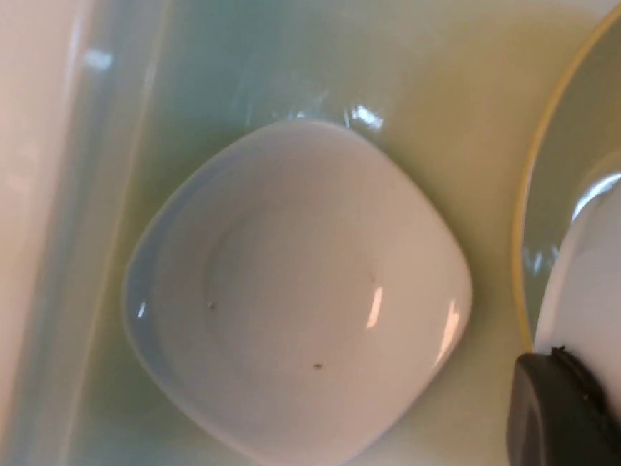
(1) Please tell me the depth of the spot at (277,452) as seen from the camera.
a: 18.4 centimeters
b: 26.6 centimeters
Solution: b
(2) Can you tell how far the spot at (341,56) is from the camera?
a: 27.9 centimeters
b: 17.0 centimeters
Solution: a
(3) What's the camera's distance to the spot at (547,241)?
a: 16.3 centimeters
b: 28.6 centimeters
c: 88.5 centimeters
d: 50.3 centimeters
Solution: b
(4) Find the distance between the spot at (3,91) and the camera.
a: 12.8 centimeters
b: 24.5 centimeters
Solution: b
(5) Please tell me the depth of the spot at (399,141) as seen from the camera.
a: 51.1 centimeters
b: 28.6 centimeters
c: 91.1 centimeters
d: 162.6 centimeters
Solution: b
